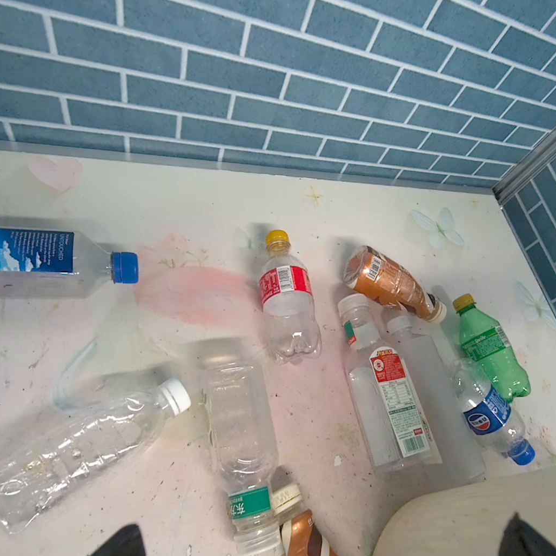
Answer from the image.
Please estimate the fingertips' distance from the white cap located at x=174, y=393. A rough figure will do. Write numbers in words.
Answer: Twenty-nine centimetres
